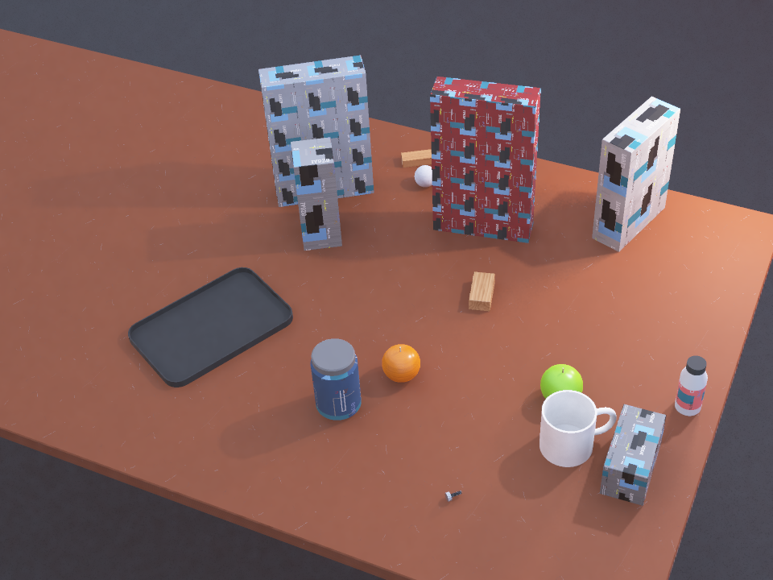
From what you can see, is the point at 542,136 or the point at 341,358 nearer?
the point at 341,358

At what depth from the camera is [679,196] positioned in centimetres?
233.4

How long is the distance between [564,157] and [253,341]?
6.158 ft

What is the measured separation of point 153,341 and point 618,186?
2.811ft

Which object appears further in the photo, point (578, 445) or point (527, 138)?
point (527, 138)

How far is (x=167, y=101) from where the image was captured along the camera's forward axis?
8.597 ft

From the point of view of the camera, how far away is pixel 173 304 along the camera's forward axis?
2.178 m

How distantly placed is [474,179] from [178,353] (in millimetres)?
606

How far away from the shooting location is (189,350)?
2108 millimetres

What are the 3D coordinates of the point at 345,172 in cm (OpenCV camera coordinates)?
(-7.8, -22.4, 233.2)

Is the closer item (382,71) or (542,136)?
(542,136)

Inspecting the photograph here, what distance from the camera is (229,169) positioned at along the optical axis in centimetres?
245.2

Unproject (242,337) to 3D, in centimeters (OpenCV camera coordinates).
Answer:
(-25.0, 8.3, 212.4)

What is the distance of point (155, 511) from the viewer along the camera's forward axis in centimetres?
289.4

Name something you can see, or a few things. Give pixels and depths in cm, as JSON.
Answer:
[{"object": "block", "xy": [481, 291], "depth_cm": 214.7}, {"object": "box", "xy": [484, 158], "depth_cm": 214.5}]

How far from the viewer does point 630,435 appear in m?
1.855

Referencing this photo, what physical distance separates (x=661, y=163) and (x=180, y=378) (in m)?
0.932

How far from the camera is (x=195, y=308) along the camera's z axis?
7.146ft
